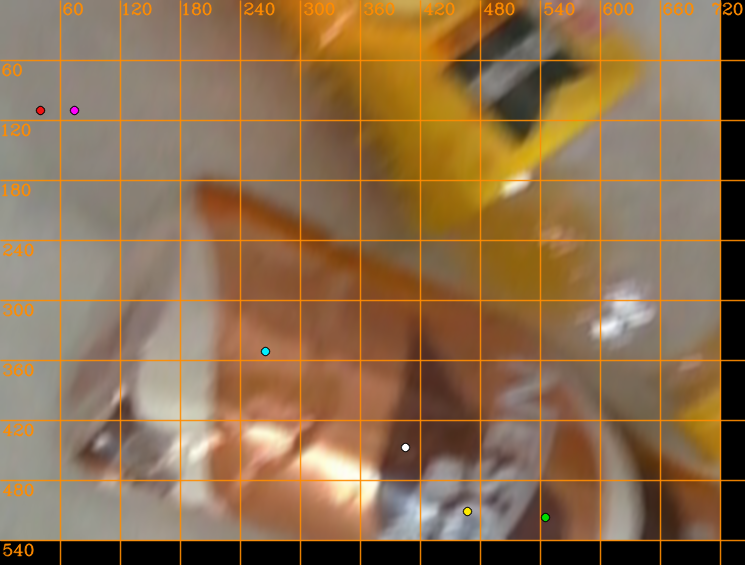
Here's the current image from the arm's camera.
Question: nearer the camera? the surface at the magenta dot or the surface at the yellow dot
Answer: surface at the yellow dot

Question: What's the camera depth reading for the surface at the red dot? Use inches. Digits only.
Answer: 9.7

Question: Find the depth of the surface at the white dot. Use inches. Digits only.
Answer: 7.5

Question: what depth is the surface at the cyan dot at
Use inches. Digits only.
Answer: 7.2

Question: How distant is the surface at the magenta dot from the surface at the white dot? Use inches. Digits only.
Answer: 4.4

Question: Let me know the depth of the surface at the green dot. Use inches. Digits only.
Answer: 8.0

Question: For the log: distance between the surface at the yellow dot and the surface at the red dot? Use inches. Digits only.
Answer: 5.0

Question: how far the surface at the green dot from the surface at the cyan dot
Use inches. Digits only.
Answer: 2.5

